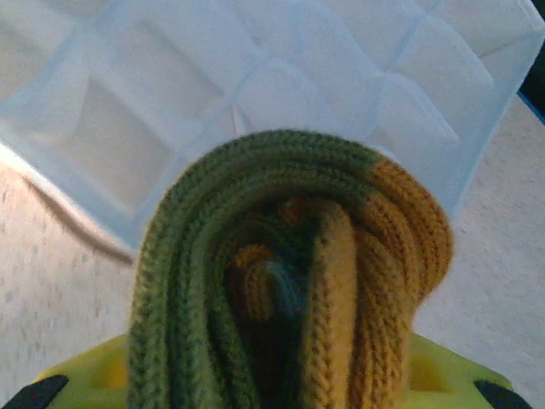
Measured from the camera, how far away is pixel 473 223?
1.382ft

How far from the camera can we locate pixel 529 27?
0.315 metres

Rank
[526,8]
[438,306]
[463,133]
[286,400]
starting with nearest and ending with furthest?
1. [286,400]
2. [463,133]
3. [526,8]
4. [438,306]

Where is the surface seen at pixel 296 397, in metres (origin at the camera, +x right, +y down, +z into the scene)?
(0.003, 0.027, 0.058)

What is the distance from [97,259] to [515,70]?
341 millimetres

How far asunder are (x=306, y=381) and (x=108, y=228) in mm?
244

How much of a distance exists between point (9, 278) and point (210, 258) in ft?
0.814

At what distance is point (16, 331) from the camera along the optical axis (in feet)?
0.828

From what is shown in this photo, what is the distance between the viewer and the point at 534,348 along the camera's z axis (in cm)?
44.7

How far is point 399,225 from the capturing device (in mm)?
67

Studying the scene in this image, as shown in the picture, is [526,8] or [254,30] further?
[526,8]

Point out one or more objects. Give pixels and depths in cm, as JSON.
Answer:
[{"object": "olive-green sock", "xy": [283, 282], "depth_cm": 6.6}]

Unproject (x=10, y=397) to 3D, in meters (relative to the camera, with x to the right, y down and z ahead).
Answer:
(-0.164, 0.120, 0.249)

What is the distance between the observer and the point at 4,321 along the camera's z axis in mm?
250

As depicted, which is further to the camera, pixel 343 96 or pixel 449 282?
pixel 449 282

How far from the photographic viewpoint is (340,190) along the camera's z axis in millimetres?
67

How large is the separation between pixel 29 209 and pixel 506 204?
0.456m

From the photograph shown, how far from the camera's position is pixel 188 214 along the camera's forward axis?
0.062m
